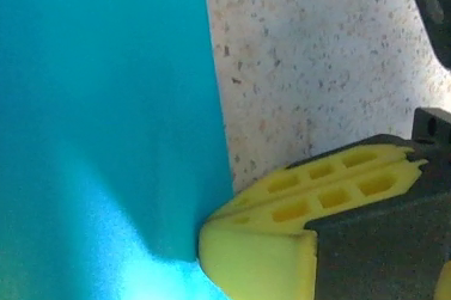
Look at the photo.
Work out how the tool tip must move in its own frame to touch the blue sheet located at (47, 1). -> Left by 31 mm / up by 51 mm / forward by 25 mm
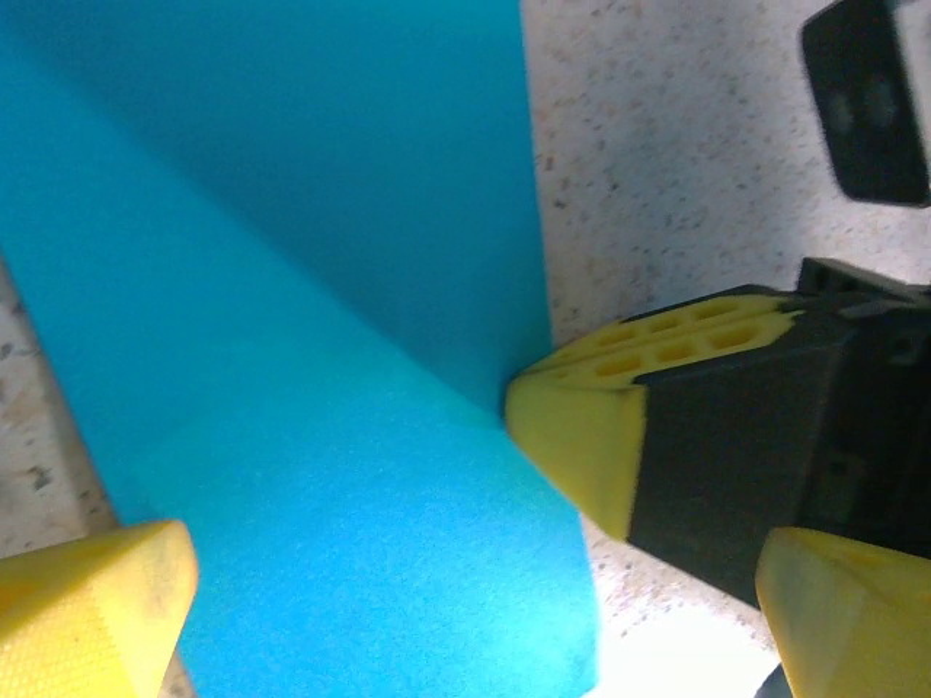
Work out how the tool tip must move in its own frame to touch the blue sheet located at (269, 239). -> Left by 37 mm / up by 44 mm / forward by 32 mm
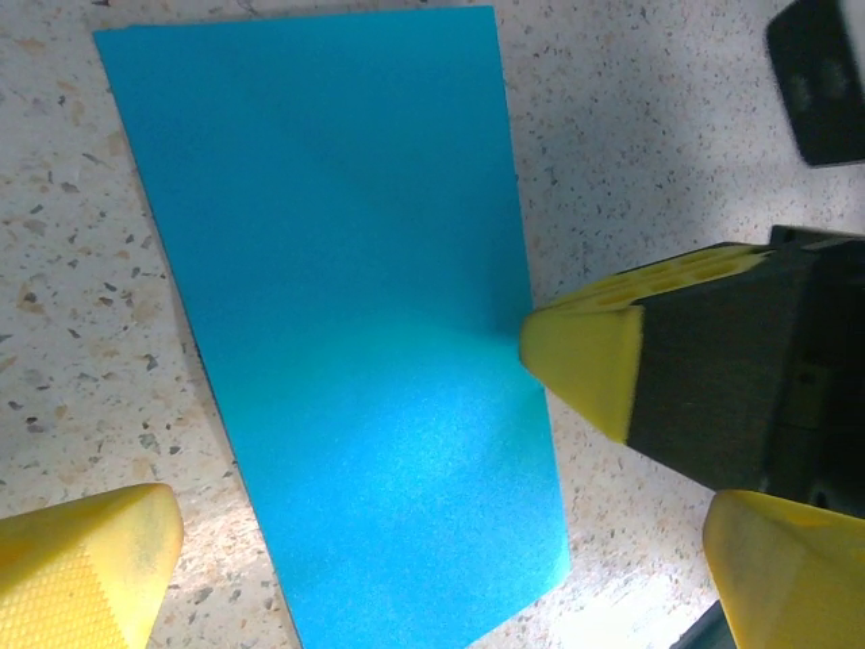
Work out how the tool tip must move in its own frame to touch the blue sheet located at (326, 162). -> Left by 30 mm / up by 48 mm / forward by 73 mm
